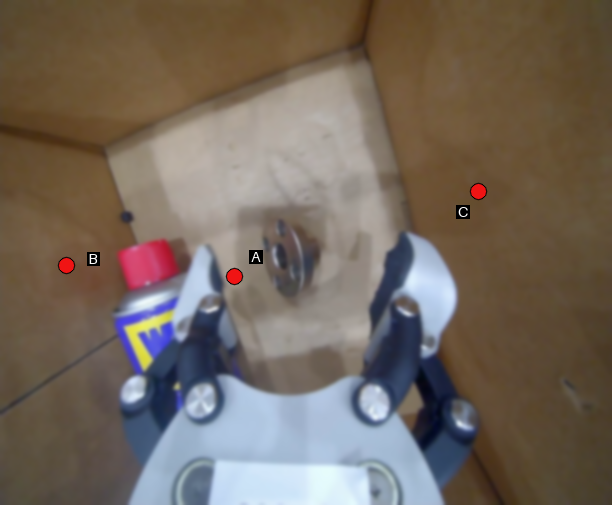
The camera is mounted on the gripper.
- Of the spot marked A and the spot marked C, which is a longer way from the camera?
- the spot marked A
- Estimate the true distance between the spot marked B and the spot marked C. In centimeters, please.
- 22.4cm
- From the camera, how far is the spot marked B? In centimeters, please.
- 13.6cm
